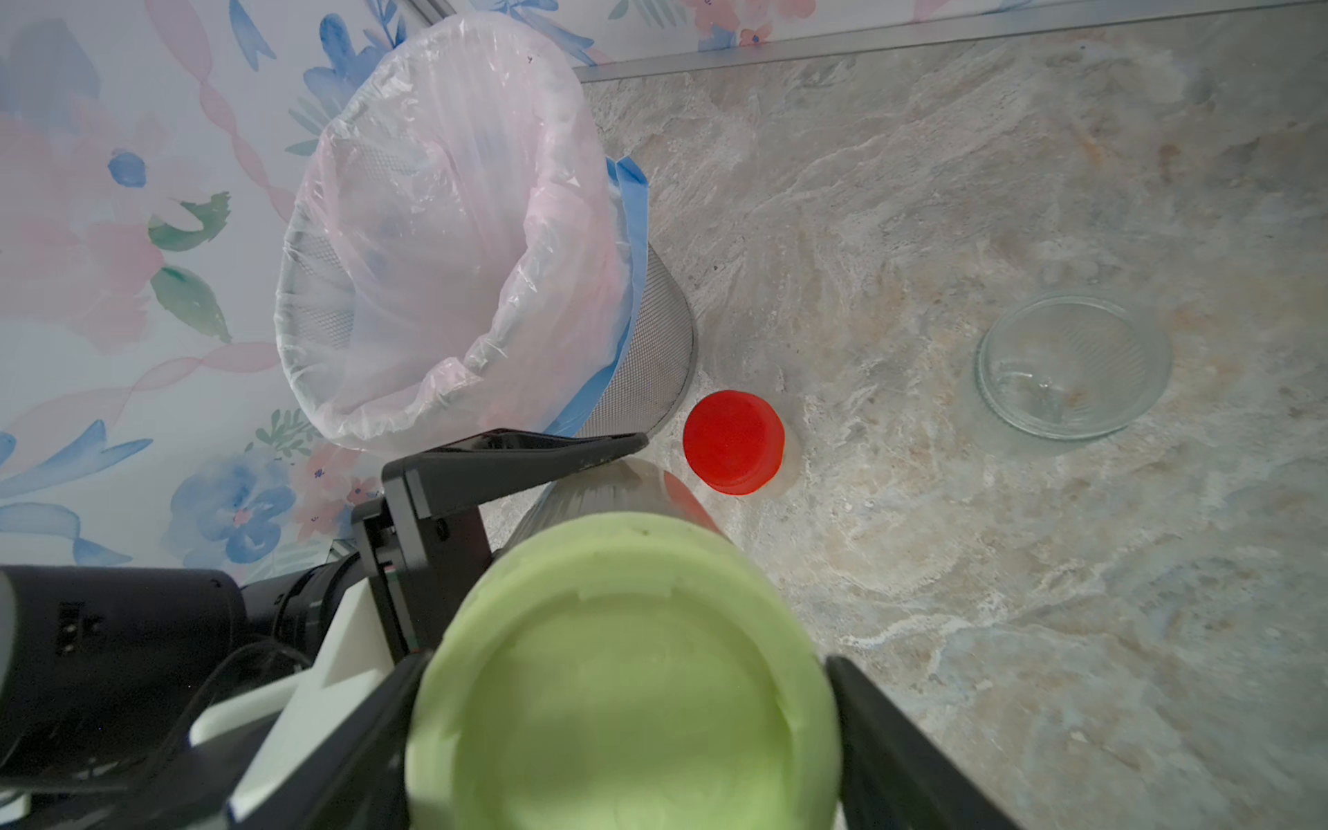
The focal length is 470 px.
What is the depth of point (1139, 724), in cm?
30.4
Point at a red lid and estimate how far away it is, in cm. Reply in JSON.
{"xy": [735, 427], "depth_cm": 33.0}
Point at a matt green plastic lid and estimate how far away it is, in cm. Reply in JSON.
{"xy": [624, 698], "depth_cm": 8.0}
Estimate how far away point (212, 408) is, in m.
0.548
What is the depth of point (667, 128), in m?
0.568
